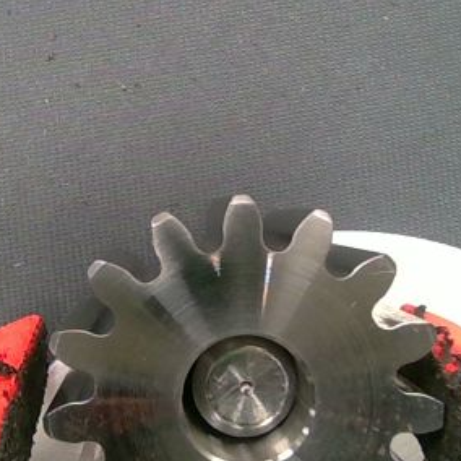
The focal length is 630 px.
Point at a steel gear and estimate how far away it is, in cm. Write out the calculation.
Position in the image: (244, 382)
Edges: (67, 382), (401, 382)
Size in pixels = 401 - 67 = 334 px
True size ≈ 4.2 cm
Depth = focal length · true size / size in pixels = 630 · 4.2 / 334 = 7.9 cm
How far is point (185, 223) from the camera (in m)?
0.119
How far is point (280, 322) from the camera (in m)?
0.076
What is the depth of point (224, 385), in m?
0.078
